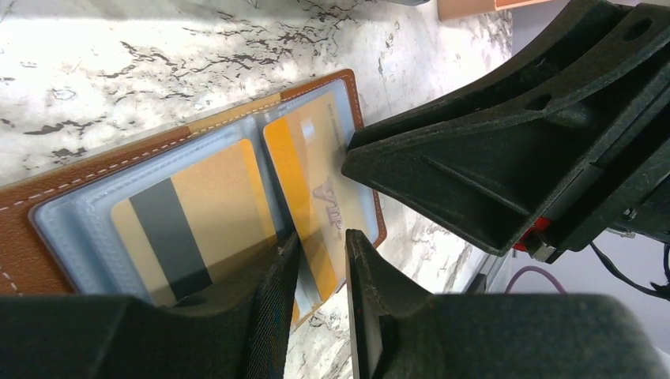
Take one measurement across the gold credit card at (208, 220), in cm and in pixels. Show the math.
Actual size ≈ 5.0 cm
Edges: (132, 260), (264, 192)
Size in the image = √((264 - 132)² + (260 - 192)²) = 148 px
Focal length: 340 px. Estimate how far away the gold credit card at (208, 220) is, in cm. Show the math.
Distance = focal length · actual size / size in the image = 340 · 5.0 / 148 = 11.5 cm
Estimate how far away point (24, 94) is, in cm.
7.9
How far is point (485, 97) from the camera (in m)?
0.15
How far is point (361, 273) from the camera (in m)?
0.09
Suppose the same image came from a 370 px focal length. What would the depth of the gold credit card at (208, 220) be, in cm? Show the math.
Distance = focal length · actual size / size in the image = 370 · 5.0 / 148 = 12.5 cm
